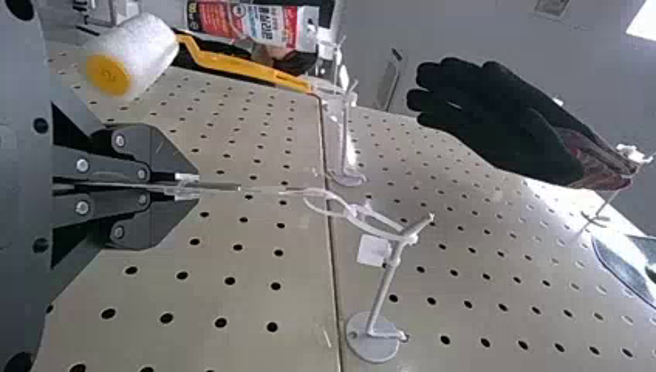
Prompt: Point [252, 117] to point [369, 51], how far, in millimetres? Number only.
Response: 2842

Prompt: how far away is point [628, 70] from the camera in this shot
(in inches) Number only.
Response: 64.7

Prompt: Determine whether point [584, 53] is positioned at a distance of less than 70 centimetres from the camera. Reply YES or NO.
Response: NO

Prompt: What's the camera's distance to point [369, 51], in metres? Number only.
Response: 2.992

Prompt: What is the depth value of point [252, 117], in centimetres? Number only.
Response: 40.5

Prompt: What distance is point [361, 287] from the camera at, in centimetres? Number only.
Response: 23.2

